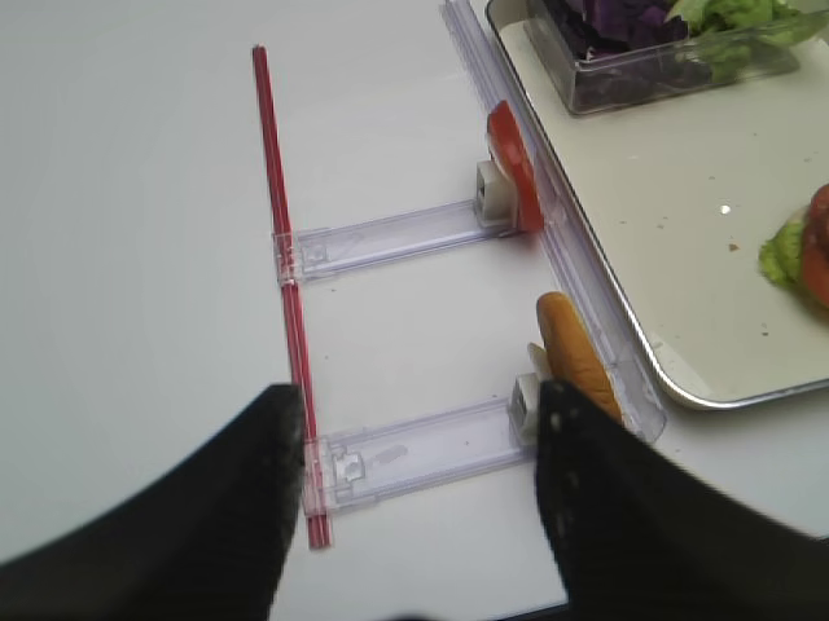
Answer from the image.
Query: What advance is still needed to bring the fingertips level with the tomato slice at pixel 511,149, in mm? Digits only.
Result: 264
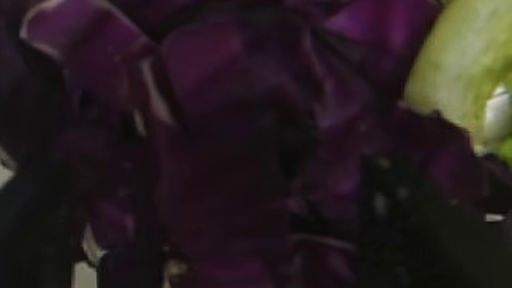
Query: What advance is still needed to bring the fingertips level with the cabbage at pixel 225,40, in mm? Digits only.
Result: 26
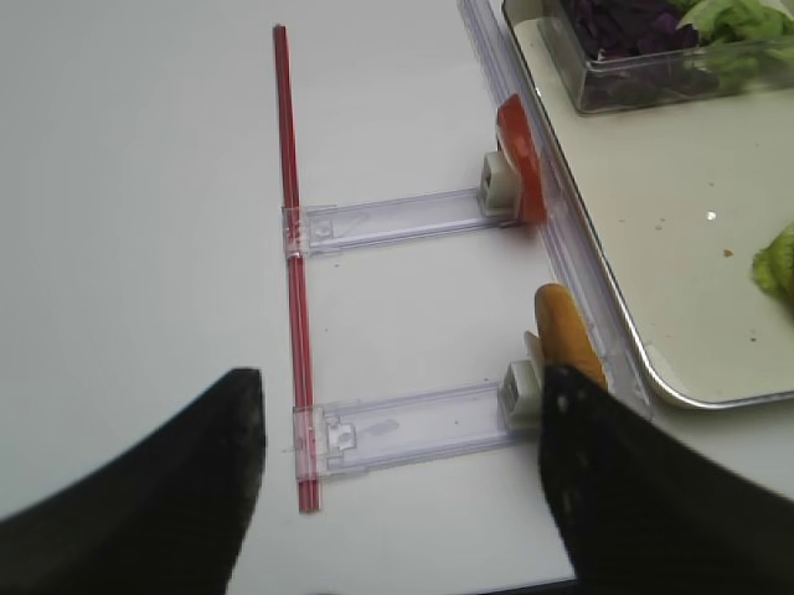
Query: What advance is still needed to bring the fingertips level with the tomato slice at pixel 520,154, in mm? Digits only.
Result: 254
